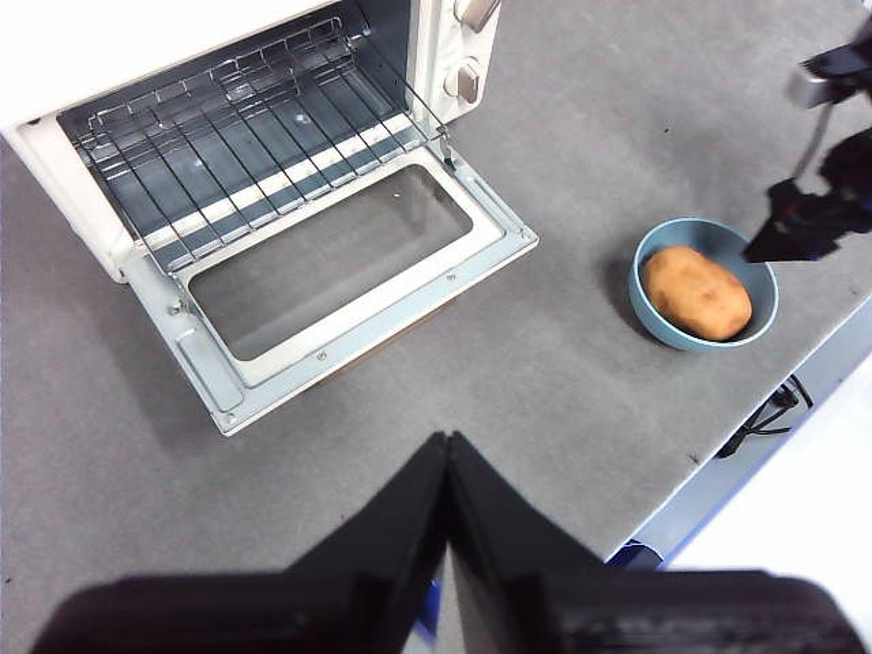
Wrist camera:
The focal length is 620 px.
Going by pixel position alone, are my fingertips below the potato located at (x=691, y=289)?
Yes.
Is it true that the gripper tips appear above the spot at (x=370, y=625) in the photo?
Yes.
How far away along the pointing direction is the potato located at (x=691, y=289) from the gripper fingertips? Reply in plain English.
Projected onto the approach axis, the distance from the fingertips to the potato located at (x=691, y=289) comes to 38.0 centimetres.
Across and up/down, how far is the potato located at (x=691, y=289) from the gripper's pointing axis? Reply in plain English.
The sideways and vertical offset from the gripper's axis to the potato located at (x=691, y=289) is 19.9 centimetres to the right and 7.6 centimetres down.
